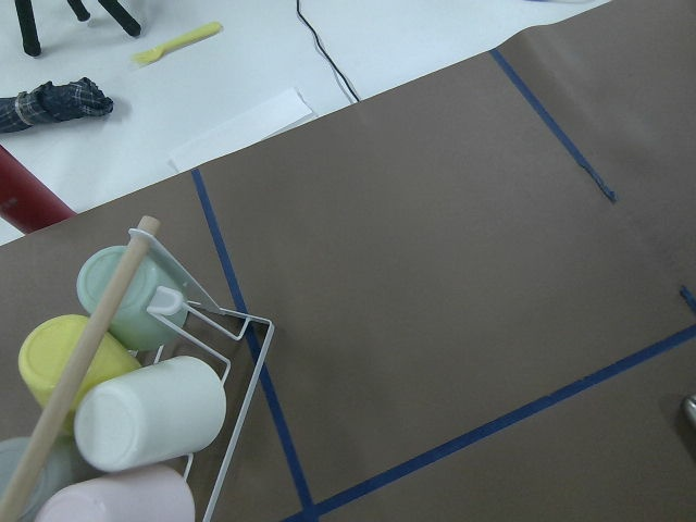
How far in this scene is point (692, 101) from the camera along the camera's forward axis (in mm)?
576

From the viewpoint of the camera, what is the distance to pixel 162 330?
395 mm

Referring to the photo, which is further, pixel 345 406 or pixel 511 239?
pixel 511 239

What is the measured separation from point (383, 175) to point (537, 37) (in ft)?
0.924

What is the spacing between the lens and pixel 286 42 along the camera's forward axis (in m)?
0.980

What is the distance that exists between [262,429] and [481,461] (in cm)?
19.9

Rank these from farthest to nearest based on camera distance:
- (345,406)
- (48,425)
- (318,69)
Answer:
(318,69) > (345,406) > (48,425)

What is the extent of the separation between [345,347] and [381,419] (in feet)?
0.250

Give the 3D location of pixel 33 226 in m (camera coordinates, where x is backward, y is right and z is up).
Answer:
(-0.622, -0.389, 0.046)

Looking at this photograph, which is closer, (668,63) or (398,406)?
(398,406)

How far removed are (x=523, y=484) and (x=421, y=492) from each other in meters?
0.087

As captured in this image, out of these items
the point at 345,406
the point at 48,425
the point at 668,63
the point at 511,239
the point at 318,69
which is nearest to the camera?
the point at 48,425

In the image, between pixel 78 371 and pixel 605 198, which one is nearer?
pixel 78 371

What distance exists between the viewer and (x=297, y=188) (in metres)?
0.580

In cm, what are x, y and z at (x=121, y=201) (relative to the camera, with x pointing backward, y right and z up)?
(-59.7, -26.8, 7.4)

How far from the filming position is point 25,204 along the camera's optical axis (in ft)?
1.976

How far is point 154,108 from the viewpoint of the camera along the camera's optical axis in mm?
944

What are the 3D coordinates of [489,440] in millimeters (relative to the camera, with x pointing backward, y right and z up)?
(-447, 125, -157)

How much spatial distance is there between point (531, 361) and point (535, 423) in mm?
56

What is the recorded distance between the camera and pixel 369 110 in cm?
61.9

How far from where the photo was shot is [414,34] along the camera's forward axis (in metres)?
0.913

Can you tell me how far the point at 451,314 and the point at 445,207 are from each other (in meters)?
0.123

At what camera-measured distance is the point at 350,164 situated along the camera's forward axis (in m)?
0.586
